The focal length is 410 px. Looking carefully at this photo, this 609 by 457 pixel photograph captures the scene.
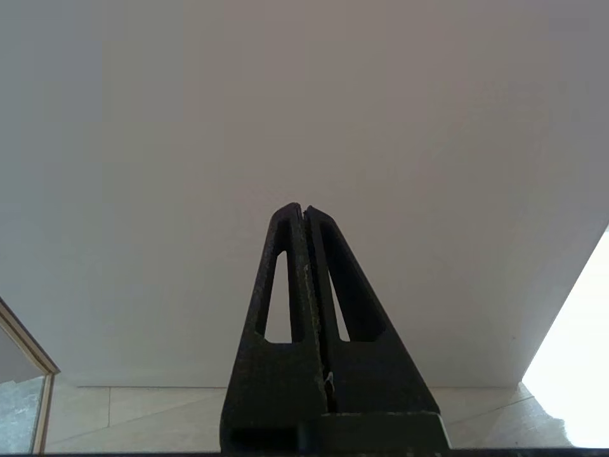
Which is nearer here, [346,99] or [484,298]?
[346,99]

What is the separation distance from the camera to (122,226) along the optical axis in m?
0.57

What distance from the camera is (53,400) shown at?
2.755 feet

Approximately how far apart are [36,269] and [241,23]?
0.50m

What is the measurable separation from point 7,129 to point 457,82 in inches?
20.28

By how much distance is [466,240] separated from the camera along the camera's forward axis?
59.3 cm

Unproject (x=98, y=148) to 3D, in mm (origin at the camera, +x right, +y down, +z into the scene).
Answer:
(-252, -98, 485)

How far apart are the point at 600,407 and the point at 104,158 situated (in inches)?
38.35

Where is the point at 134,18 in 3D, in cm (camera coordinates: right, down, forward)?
(-16.7, -20.7, 39.4)

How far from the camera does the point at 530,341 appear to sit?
74.7 centimetres

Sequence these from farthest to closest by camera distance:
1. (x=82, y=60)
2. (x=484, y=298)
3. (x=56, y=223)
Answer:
(x=484, y=298) → (x=56, y=223) → (x=82, y=60)

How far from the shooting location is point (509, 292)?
664 millimetres

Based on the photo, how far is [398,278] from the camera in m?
0.64

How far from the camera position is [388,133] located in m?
0.48

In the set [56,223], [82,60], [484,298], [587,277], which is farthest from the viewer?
[587,277]

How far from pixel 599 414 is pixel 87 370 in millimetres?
1003

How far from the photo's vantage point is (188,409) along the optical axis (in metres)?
0.83

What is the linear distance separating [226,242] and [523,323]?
1.665ft

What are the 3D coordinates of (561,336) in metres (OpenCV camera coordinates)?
(0.555, 0.235, 0.947)

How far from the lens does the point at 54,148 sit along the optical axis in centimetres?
48.4

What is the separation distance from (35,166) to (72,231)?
0.11m

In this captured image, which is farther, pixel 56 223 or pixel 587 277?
pixel 587 277

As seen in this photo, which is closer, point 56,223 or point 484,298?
point 56,223
